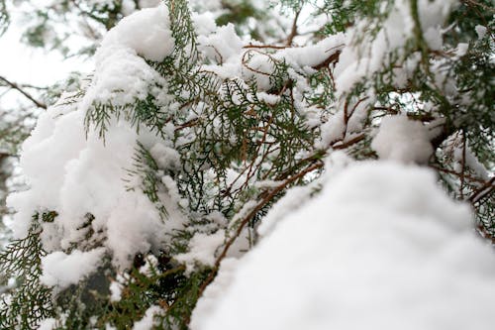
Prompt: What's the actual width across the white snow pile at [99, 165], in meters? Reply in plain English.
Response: To fit around the white snow pile at [99, 165], the fingers should spread 0.195 metres.

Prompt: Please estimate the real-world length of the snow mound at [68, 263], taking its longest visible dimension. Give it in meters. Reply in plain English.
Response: The physical length of the snow mound at [68, 263] comes to roughly 0.079 metres.

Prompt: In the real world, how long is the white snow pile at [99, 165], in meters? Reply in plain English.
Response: Judging from the image, the white snow pile at [99, 165] is about 0.360 metres long.

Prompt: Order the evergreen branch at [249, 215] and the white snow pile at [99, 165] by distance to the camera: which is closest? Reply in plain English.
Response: Comparing the evergreen branch at [249, 215] and the white snow pile at [99, 165], the smaller distance from the camera belongs to the evergreen branch.

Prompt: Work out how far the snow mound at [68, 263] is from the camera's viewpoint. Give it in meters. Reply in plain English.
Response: The snow mound at [68, 263] has a depth from the camera of 0.780 metres.

